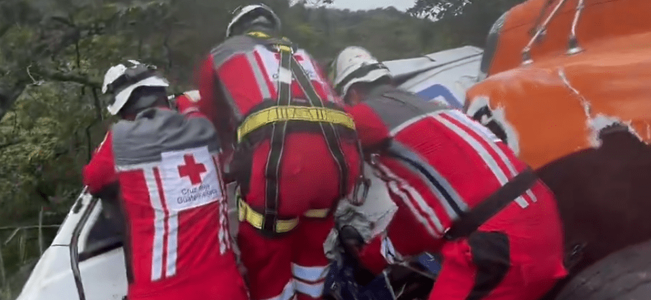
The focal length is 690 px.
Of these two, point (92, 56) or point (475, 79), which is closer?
point (475, 79)

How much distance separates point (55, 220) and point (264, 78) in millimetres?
2868

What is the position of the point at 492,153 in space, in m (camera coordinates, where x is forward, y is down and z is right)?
(2.29, 0.01, 0.54)

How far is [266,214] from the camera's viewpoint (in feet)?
8.20

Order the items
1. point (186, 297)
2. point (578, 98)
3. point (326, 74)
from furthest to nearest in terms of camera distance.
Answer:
point (326, 74) → point (186, 297) → point (578, 98)

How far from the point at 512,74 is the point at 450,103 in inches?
33.8

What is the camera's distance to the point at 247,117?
8.36ft

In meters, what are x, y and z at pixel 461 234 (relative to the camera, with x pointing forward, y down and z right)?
(2.39, 0.29, 0.46)

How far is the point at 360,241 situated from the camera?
9.38ft

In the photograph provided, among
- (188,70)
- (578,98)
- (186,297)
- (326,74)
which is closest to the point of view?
(578,98)

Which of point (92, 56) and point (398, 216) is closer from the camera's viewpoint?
point (398, 216)

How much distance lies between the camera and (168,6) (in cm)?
363

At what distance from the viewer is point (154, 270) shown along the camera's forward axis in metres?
2.34

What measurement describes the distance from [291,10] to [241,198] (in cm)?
82

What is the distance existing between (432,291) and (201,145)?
3.19 feet

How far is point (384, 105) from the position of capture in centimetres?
265

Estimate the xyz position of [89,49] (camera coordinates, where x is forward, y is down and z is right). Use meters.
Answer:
(4.25, -0.63, -1.48)

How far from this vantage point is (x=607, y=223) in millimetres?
2065

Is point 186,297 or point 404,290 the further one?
point 404,290

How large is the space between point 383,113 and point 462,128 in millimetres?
351

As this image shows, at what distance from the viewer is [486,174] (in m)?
2.32

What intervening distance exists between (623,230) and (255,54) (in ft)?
4.66

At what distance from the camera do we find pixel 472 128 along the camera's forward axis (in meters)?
2.36
